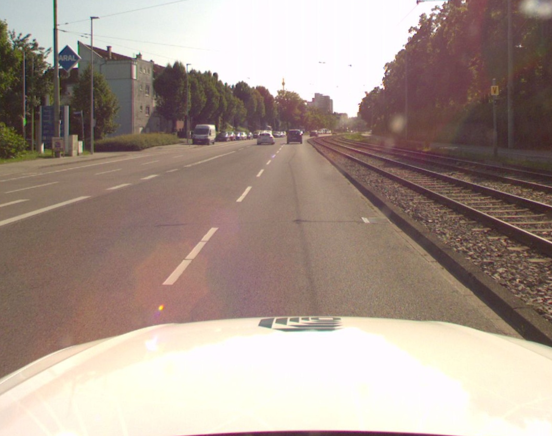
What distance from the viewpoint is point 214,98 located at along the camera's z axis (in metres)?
77.2

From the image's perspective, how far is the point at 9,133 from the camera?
95.7ft

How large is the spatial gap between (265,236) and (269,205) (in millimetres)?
3067

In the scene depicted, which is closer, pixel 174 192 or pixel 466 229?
pixel 466 229

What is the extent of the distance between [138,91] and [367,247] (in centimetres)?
6511

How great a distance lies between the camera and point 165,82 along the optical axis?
6304 centimetres

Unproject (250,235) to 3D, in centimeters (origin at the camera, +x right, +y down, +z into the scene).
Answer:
(-37, 22, 753)

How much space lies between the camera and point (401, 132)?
6156 cm

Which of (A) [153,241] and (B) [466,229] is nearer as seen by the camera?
(A) [153,241]

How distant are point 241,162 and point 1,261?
60.9ft

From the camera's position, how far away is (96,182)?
16077 mm

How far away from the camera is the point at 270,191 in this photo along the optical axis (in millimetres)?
12975

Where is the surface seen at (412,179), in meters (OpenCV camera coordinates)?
(4.42, -1.26, 16.24)

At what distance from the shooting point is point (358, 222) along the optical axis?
843 centimetres

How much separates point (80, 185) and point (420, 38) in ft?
180

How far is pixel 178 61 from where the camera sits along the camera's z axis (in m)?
64.2

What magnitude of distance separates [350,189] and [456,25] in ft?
110

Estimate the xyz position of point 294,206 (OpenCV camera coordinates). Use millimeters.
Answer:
(391, -255, 10329)

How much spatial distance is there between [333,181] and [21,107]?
93.2 ft

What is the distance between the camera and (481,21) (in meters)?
39.3

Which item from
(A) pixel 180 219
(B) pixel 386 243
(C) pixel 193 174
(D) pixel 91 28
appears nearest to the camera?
(B) pixel 386 243

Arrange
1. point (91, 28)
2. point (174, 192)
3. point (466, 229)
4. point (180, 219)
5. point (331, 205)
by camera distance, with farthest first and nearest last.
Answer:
1. point (91, 28)
2. point (174, 192)
3. point (331, 205)
4. point (180, 219)
5. point (466, 229)

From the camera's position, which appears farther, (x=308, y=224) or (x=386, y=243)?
(x=308, y=224)
